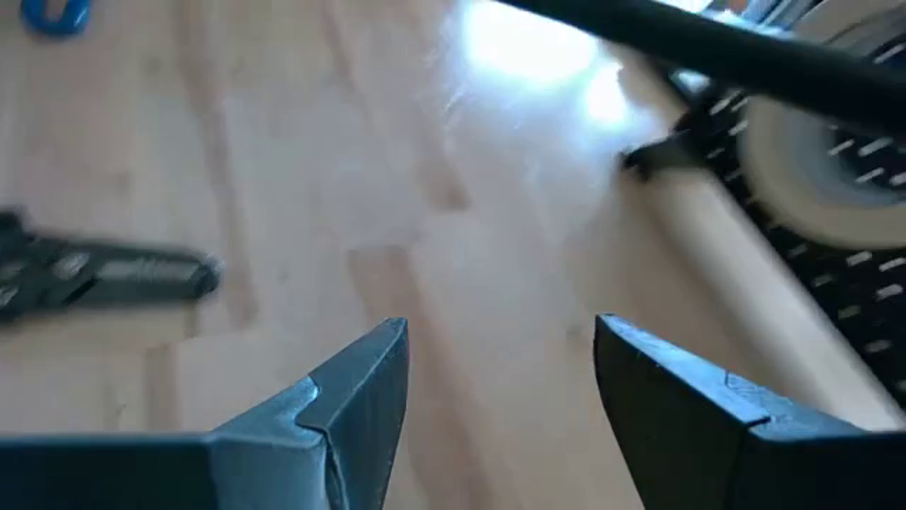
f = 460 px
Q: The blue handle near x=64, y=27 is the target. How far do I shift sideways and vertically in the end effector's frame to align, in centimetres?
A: 22.9 centimetres to the left, 8.5 centimetres up.
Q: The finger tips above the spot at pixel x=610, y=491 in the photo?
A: Yes.
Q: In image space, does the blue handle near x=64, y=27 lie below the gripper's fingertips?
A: No.
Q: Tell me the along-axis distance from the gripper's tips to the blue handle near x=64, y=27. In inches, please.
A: About 7.1 inches.
